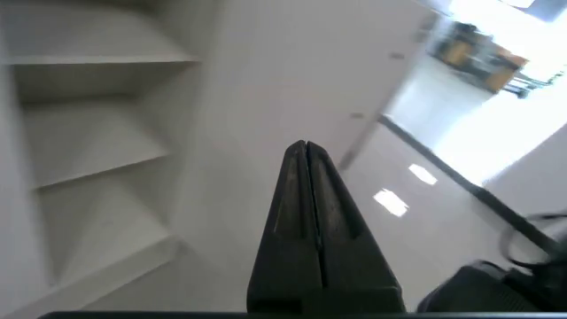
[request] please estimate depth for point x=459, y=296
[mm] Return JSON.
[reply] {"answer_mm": 334}
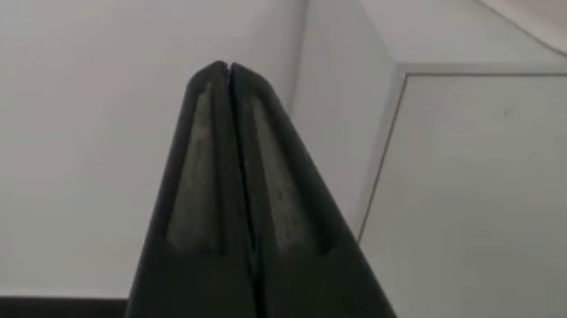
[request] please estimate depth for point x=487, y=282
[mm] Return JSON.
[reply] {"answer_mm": 428}
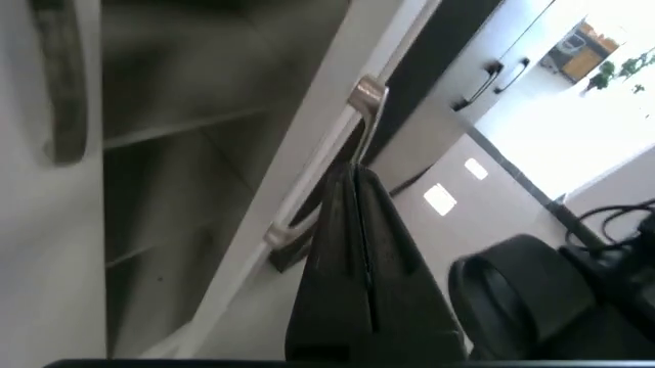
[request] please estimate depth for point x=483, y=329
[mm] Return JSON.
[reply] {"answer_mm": 340}
